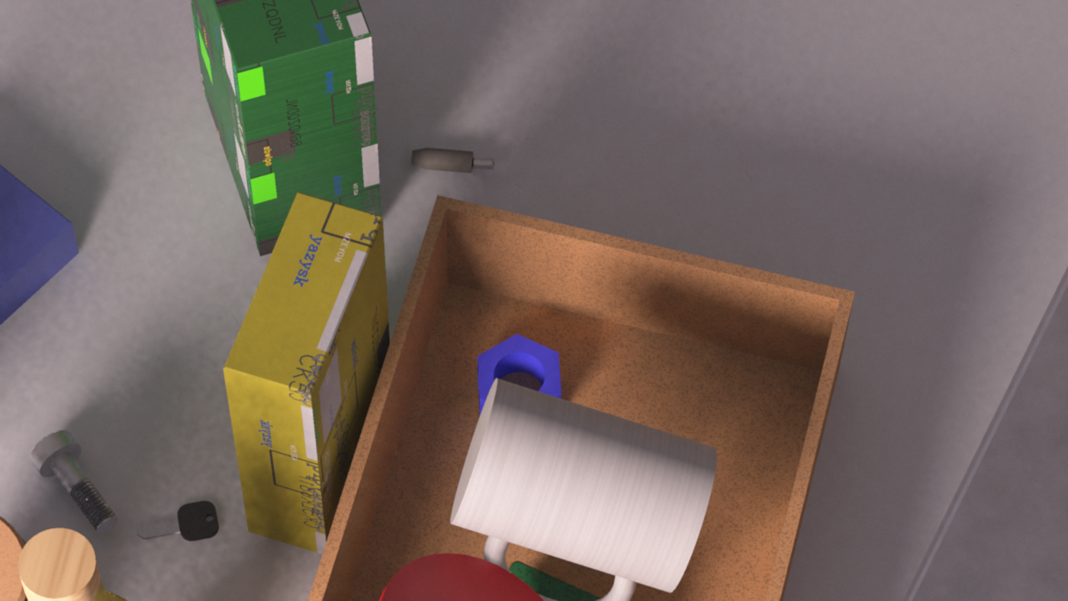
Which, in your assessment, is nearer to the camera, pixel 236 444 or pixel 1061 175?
pixel 236 444

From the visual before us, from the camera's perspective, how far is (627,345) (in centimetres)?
158.1

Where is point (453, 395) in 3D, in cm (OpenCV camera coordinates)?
(-3.8, 4.5, 156.7)

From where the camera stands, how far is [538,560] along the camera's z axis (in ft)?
5.006

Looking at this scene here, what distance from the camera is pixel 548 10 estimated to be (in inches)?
66.00

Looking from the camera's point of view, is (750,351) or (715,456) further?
(750,351)

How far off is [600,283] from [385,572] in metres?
0.171

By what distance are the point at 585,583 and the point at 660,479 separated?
11.9 cm

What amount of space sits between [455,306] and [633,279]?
0.097 m

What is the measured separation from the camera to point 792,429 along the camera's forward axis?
5.119 ft

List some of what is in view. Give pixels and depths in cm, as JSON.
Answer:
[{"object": "mug", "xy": [583, 488], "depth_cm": 141.4}]

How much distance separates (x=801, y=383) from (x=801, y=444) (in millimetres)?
33

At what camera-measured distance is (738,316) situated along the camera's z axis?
1.550 metres

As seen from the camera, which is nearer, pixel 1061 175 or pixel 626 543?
pixel 626 543

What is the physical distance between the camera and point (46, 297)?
1593 millimetres

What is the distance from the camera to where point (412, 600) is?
142.4 cm

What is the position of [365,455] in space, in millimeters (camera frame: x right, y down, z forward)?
(-75, 70, 1471)

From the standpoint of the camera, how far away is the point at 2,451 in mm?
1553
